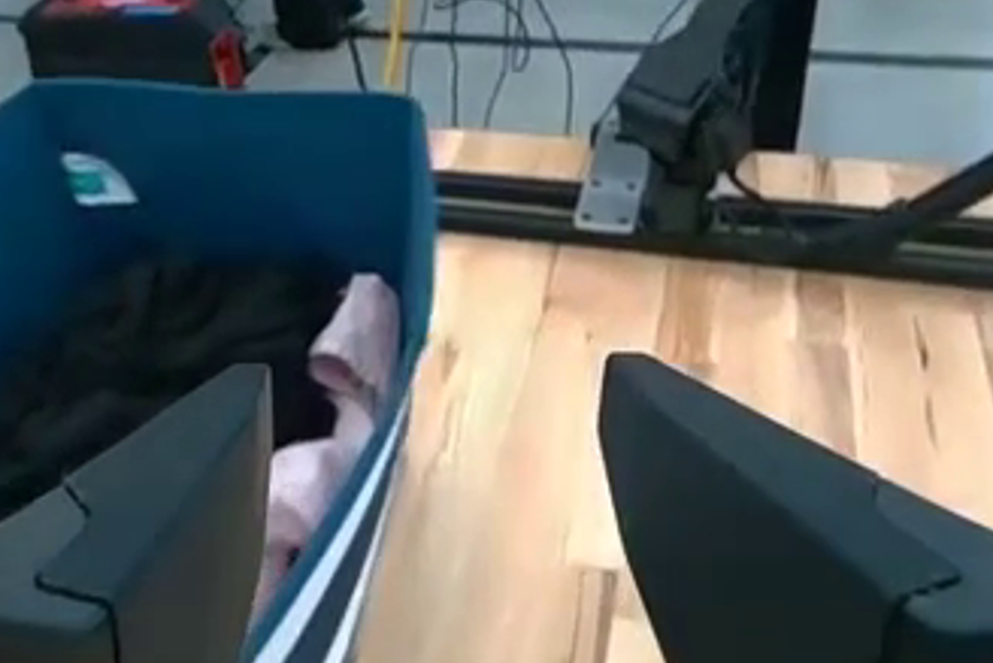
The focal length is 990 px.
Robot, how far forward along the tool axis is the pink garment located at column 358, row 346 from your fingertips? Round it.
About 37 cm
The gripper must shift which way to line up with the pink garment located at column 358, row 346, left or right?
Left
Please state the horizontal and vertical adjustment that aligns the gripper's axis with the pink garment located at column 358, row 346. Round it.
1 cm to the left, 17 cm down
